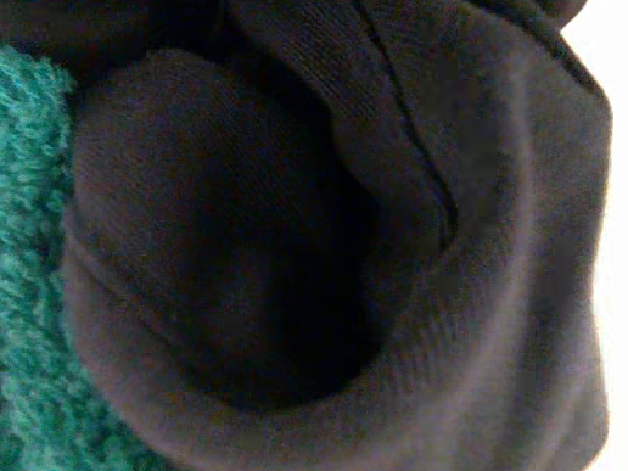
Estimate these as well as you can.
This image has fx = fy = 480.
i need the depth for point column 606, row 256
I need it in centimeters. Approximately 49.6 centimeters.
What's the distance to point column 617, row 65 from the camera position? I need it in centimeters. Approximately 51.9 centimeters.
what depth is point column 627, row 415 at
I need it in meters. Approximately 0.478 meters.
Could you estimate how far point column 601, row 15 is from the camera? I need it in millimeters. Approximately 527 millimeters.
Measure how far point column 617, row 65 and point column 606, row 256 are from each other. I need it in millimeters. Approximately 210 millimeters.
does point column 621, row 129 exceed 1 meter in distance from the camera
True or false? False.
